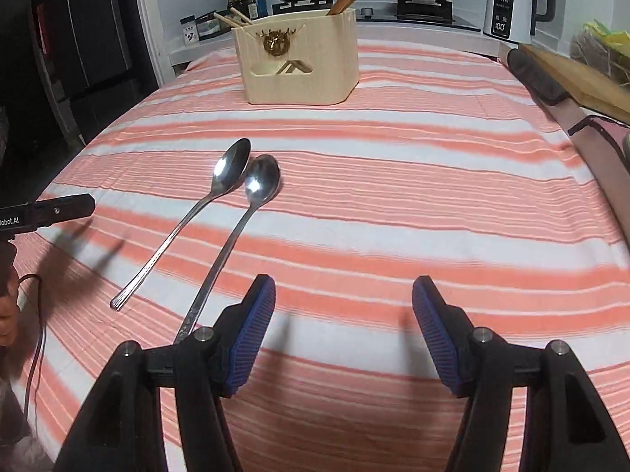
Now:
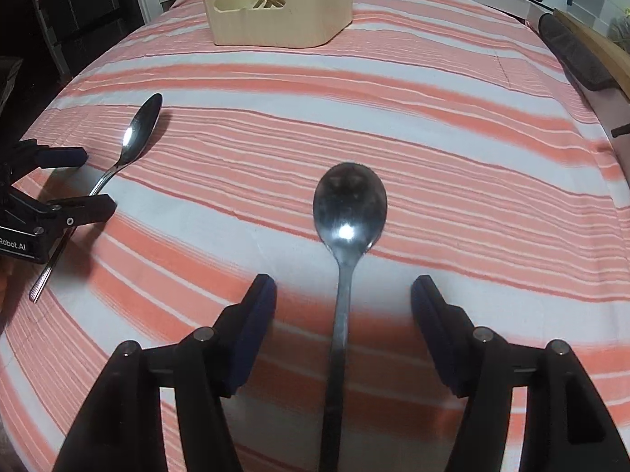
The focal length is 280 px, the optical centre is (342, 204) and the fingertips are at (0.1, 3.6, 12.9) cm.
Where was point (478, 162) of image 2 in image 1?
[470, 169]
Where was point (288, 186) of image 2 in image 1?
[346, 195]
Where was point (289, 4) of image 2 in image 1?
[316, 71]
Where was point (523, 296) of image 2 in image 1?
[516, 245]
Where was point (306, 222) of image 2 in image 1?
[364, 214]
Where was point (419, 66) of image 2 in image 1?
[419, 111]
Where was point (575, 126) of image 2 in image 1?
[541, 135]
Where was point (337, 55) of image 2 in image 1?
[356, 109]
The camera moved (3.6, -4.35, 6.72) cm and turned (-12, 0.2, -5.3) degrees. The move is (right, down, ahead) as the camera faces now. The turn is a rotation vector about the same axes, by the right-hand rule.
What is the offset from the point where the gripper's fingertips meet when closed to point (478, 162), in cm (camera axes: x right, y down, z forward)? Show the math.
In image 1: (470, 169)
Lens distortion: large, but it has little effect on this depth
Corrected for the turn = (470, 169) rotated by (12, -0.2, 5.3) degrees = (480, 120)
Shift in y = 120 - 162 = -42 px
Pixels from centre = 120 - 204 = -84 px
Depth = (focal length * move down - pixels from centre * move ahead) / shift = (280 * (-4.35) - (-84) * 6.72) / (-42) = (-1218 - (-564.48)) / (-42) = -653.52 / (-42) = 15.6 cm
Right of the camera: about 8.3 cm
Down from the camera: about -2.6 cm
From the fingertips = (right, down, depth) - fingertips = (8.3, -2.6, 15.6) - (0.1, 3.6, 12.9) = (8.2, -6.2, 2.7) cm
Would closing now pinch that exact spot? no
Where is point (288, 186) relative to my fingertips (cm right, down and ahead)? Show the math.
In image 1: (346, 195)
Lens distortion: small
Corrected for the turn = (346, 195) rotated by (12, -0.2, 5.3) degrees = (349, 135)
Shift in x = 349 - 288 = 61 px
Pixels from centre = 349 - 342 = 7 px
Depth = (focal length * move right - pixels from centre * move ahead) / shift = (280 * 3.6 - 7 * 6.72) / 61 = (1008 - 47.04) / 61 = 960.96 / 61 = 15.8 cm
Right of the camera = (x - centre x) * depth / focal length = (288 - 342) * 15.8 / 280 = -3.0 cm
Down from the camera = (y - centre y) * depth / focal length = (186 - 204) * 15.8 / 280 = -1.0 cm
From the fingertips = (right, down, depth) - fingertips = (-3.0, -1.0, 15.8) - (0.1, 3.6, 12.9) = (-3.1, -4.6, 2.9) cm
Would closing now pinch that exact spot? no
